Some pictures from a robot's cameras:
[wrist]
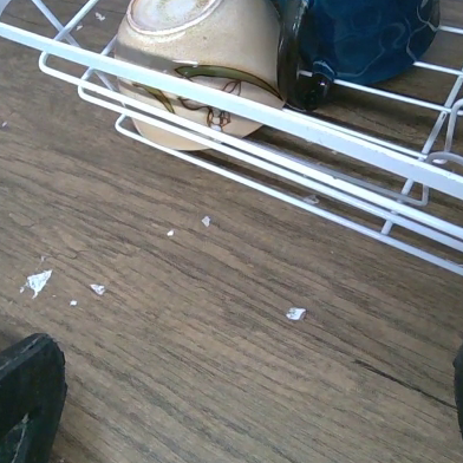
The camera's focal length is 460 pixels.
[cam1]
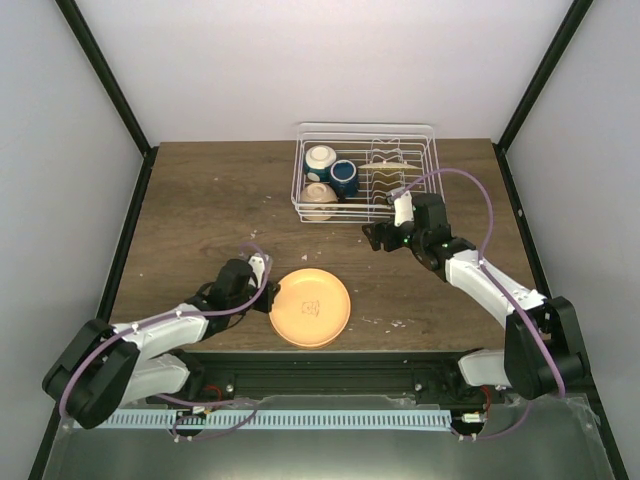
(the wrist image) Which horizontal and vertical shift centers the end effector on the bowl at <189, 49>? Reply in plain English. Go 37 mm left and 39 mm up.
